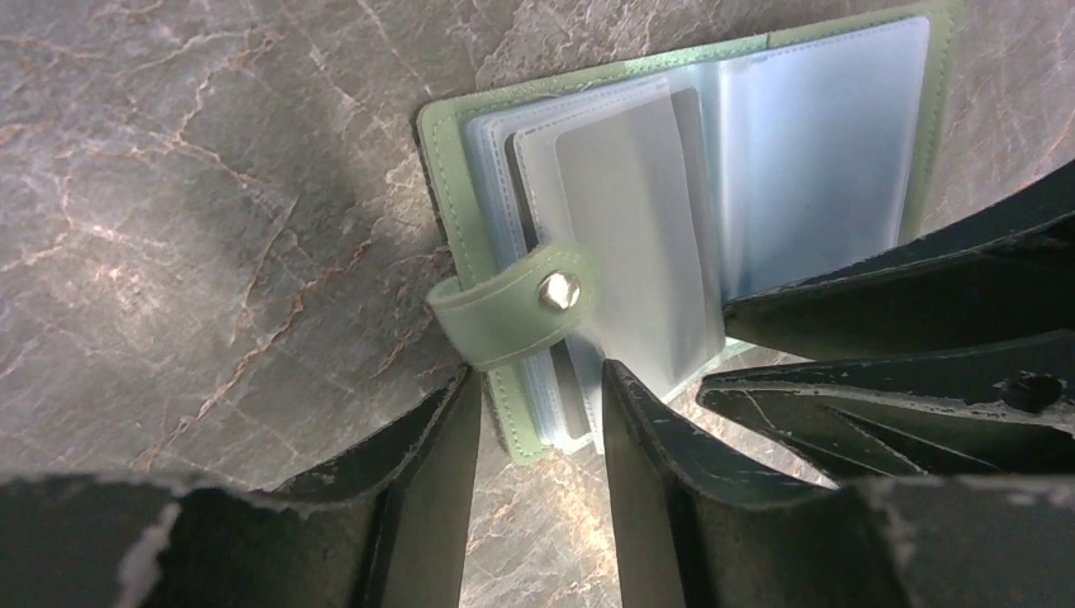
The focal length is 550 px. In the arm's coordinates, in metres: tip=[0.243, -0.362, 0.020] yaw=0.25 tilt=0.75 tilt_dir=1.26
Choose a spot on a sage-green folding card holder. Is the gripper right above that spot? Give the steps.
Sage-green folding card holder: at (508, 310)
Spot straight below the gripper: (531, 368)
Error right in the picture ≈ -0.016 m
Error up in the picture ≈ 0.024 m
Picture right, in the arm's axes = (cos(yaw), sin(yaw)) = (cos(0.25), sin(0.25)) = (0.969, 0.247)
Picture up, in the arm's axes = (-sin(yaw), cos(yaw)) = (-0.247, 0.969)
Move = error right · picture right + error up · picture up = -0.016 · (0.969, 0.247) + 0.024 · (-0.247, 0.969) = (-0.021, 0.019) m
Goal = tip + move = (0.243, -0.362) + (-0.021, 0.019) = (0.222, -0.343) m
Distance to move = √((-0.021)² + 0.019²) = 0.028 m
Lined up (within 0.02 m)? 0.028 ≥ 0.02, so no
